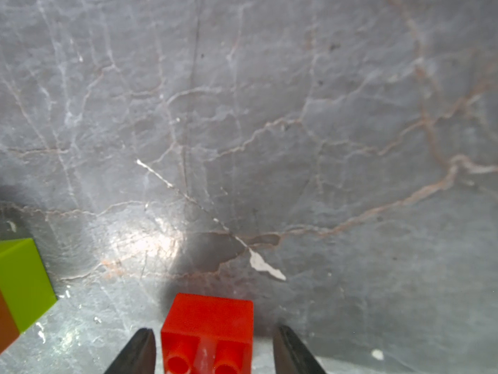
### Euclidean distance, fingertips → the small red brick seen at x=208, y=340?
1.5 cm

